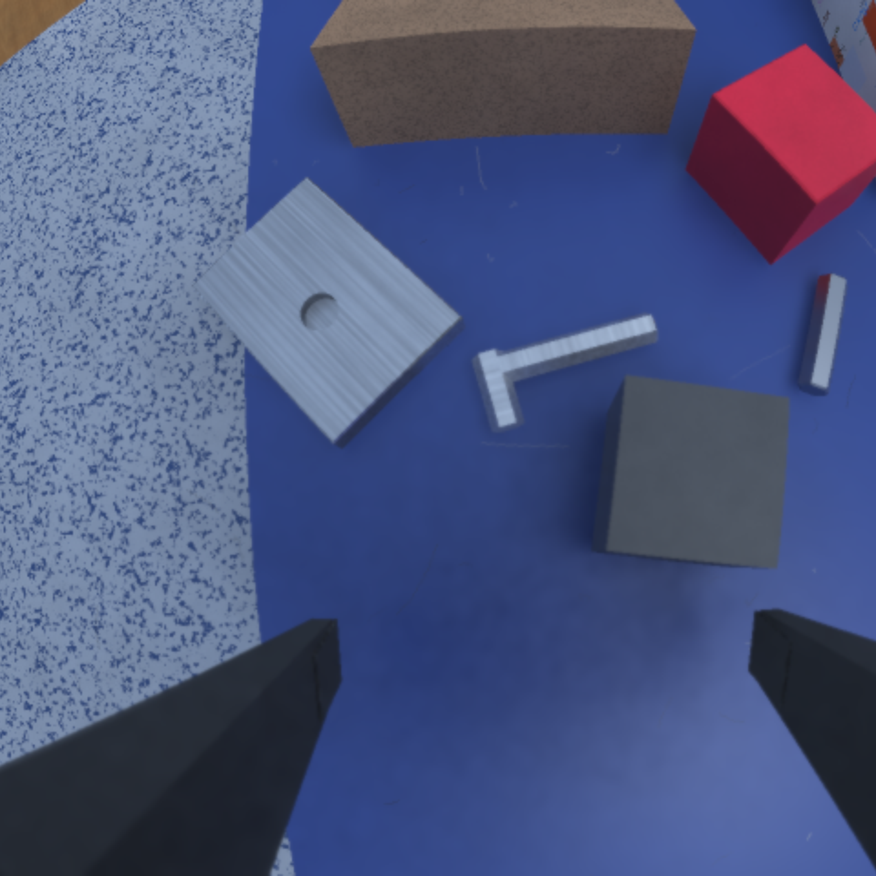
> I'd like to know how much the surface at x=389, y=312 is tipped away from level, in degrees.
0
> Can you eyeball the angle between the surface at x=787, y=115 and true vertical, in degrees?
90
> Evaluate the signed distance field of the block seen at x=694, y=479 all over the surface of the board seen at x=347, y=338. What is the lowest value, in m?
0.046
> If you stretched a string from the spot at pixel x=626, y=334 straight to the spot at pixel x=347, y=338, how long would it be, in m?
0.076
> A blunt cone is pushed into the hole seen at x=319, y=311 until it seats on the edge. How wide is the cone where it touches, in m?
0.011
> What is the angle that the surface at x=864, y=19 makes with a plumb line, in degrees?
0
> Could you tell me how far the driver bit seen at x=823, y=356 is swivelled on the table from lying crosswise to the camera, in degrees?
70
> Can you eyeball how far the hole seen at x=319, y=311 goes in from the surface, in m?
0.004
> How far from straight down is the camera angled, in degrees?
13
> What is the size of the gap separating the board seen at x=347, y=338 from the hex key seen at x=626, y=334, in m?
0.009
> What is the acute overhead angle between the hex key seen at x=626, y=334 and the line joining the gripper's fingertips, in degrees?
15
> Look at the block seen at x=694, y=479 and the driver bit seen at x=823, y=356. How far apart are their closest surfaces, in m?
0.021
